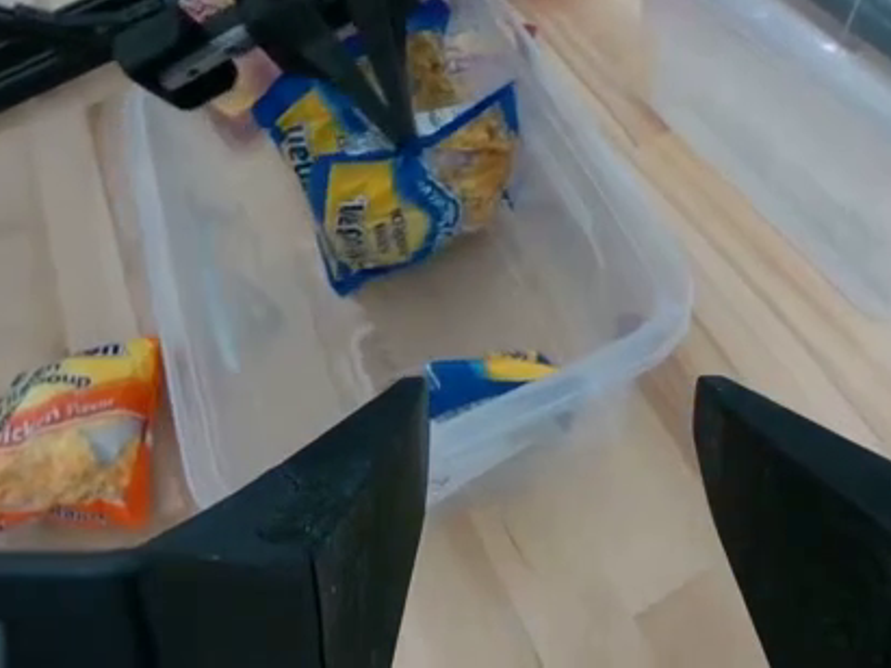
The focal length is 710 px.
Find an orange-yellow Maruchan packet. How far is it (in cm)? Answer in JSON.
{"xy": [59, 465], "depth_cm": 36.4}
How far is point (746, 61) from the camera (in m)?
0.34
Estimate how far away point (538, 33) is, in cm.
54.4
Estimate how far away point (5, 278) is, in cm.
49.6
